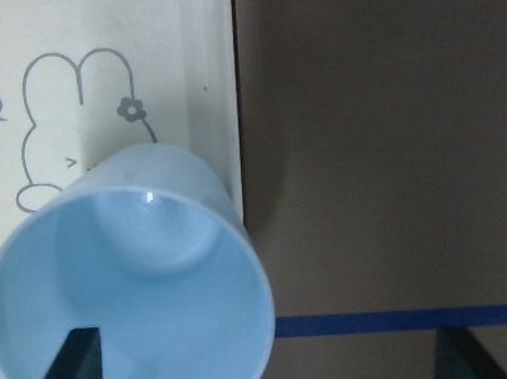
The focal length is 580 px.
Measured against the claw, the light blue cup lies left.
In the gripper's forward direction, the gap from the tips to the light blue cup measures 0.058m.
